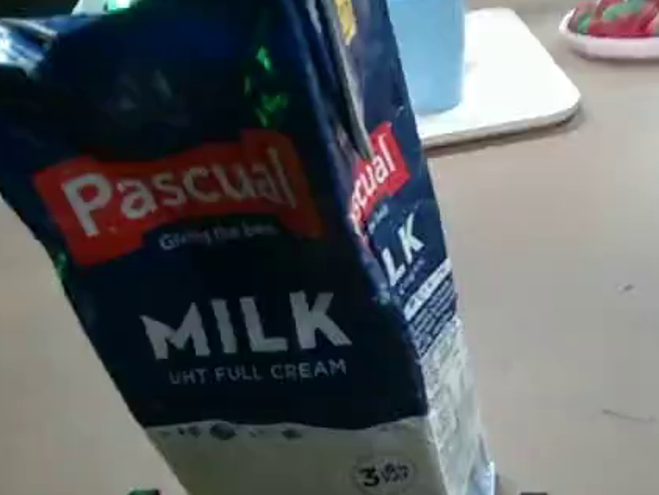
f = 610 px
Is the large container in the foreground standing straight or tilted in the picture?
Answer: Tilted
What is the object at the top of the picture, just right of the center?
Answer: It is a light blue, cup-like container on a white board or tray.
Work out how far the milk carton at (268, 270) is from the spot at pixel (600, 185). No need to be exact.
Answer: 34 centimeters
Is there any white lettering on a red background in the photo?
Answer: Yes, there is.
